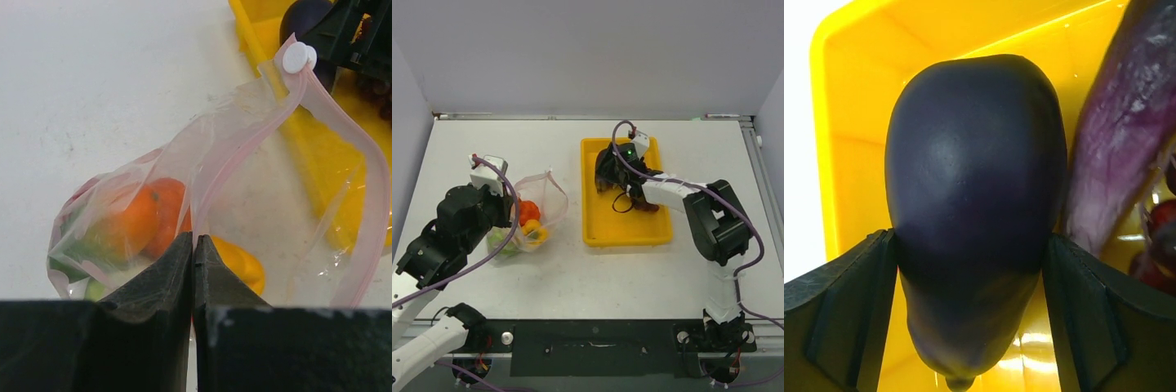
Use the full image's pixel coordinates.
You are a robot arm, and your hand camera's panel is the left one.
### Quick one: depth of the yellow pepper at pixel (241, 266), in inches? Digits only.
12.1

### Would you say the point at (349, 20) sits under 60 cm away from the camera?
yes

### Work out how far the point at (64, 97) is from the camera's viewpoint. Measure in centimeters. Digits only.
47.3

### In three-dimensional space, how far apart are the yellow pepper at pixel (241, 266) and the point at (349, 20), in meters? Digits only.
0.260

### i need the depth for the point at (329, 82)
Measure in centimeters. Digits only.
43.0

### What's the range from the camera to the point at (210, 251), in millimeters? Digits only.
118

